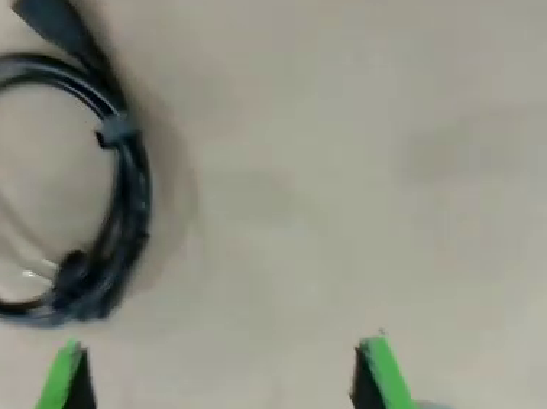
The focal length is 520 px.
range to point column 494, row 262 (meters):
0.26
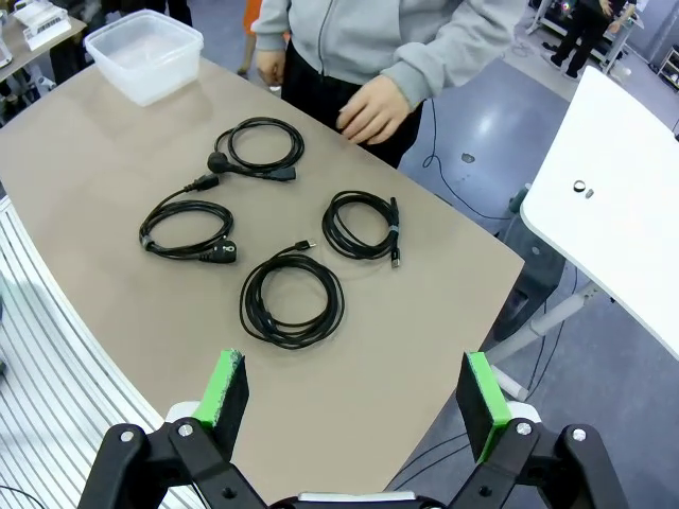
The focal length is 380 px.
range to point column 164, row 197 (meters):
0.64
